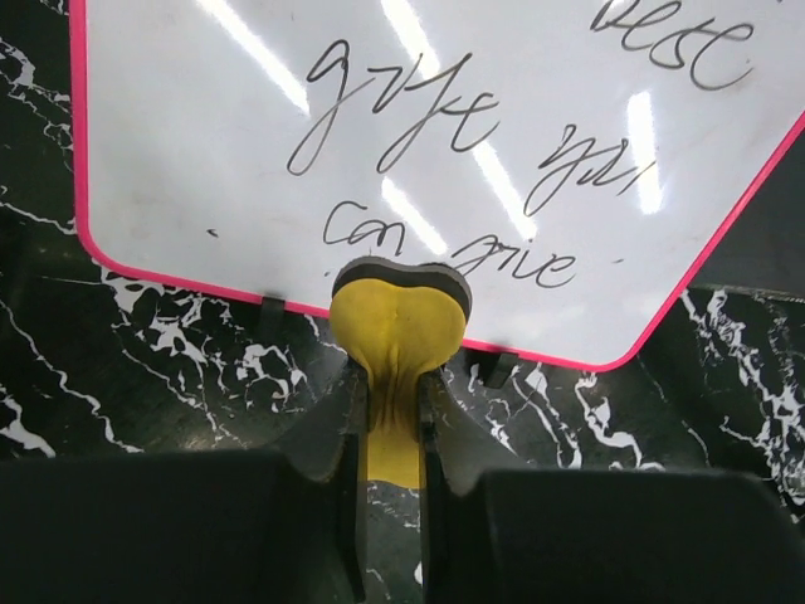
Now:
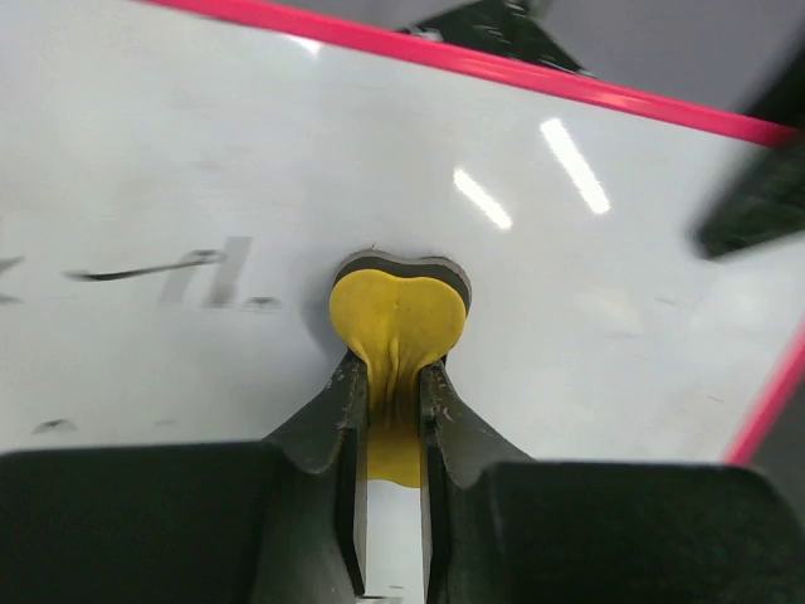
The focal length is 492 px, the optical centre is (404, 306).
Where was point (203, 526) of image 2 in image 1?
on the gripper
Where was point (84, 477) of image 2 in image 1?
on the gripper
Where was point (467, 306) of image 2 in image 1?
moved
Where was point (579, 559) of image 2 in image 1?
on the gripper
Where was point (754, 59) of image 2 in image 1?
out of view
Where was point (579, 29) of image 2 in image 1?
out of view
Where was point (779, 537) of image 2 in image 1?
on the gripper
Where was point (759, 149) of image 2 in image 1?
out of view
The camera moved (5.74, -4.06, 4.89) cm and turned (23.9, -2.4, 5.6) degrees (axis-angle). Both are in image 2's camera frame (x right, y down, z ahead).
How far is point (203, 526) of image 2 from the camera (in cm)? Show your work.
Match in image 1: it moves with the camera, so can't triangulate
Depth ~ 3.4 cm
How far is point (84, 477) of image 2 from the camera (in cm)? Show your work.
Match in image 1: it moves with the camera, so can't triangulate
Depth ~ 3.5 cm
